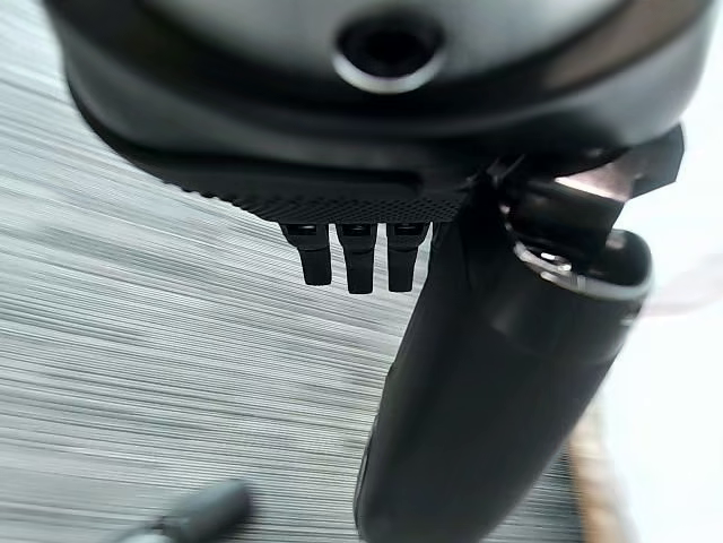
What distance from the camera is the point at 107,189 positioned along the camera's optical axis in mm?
595

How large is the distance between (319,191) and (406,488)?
0.07m

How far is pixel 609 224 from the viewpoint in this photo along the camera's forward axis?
57mm

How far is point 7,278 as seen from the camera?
49.7 cm

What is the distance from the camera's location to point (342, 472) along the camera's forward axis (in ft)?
1.91

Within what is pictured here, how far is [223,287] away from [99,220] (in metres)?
0.22

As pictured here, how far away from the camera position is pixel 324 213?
82 millimetres

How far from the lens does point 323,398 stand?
0.61 m

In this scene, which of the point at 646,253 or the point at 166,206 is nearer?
the point at 646,253

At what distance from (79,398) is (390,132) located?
0.64 m

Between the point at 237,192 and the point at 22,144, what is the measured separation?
78.3 centimetres

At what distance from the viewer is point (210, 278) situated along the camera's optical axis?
0.61 metres

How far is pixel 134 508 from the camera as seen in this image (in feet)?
1.53

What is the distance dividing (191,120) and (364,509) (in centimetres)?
9.6

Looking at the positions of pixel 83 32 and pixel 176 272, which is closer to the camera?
pixel 83 32

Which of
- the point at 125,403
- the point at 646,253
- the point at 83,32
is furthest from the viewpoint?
the point at 125,403

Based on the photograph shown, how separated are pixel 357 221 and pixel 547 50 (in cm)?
5.5

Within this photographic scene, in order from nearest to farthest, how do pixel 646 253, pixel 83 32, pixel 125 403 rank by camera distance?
pixel 83 32
pixel 646 253
pixel 125 403

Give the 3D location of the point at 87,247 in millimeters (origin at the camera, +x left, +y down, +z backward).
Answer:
(468, -60, -552)

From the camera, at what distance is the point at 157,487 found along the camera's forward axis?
486 mm

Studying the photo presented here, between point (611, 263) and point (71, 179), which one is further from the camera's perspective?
point (71, 179)

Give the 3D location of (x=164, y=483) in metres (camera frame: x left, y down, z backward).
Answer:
(0.305, 0.284, -0.490)

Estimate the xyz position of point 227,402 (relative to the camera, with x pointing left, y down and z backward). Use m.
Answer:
(0.243, 0.190, -0.555)
